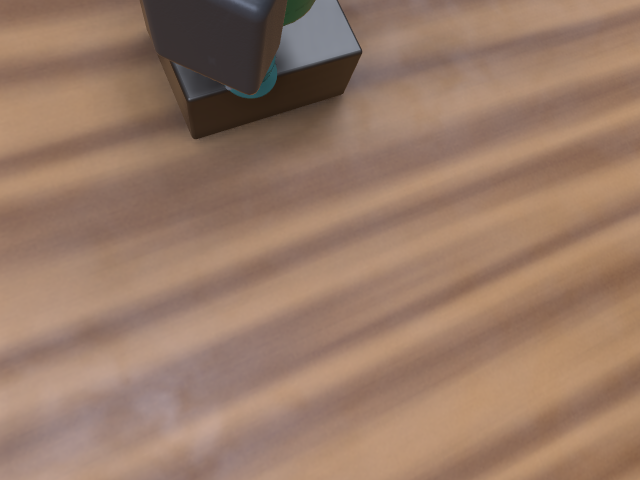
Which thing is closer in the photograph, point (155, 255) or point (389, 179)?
point (155, 255)

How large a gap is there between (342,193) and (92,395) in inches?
6.08

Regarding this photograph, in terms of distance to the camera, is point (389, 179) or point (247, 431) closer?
point (247, 431)

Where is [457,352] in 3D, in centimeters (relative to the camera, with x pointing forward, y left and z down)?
(23.9, -7.3, 6.0)

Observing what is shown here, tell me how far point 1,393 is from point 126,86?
0.156 meters

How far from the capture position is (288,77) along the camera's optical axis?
21.5cm

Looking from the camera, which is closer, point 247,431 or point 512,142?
point 247,431

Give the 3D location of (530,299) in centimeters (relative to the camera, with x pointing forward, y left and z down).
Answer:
(25.5, -11.9, 3.4)

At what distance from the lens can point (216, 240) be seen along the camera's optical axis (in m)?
0.227

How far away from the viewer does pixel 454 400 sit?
23.3cm

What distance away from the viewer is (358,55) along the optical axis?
0.223 m

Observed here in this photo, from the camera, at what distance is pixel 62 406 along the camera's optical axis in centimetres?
19.7

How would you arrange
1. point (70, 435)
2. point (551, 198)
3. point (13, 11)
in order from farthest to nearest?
point (551, 198)
point (13, 11)
point (70, 435)

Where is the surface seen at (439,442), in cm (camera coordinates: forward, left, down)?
(22.7, -6.0, 10.2)

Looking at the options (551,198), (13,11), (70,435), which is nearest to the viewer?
(70,435)

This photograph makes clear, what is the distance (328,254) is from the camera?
9.34 inches

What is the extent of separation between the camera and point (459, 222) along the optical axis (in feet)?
0.843

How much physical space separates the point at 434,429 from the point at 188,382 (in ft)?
0.405

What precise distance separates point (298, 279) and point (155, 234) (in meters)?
0.074

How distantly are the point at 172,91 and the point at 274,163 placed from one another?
66 mm

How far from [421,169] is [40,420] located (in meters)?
0.224

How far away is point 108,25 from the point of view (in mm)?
241

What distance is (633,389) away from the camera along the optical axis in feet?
0.837
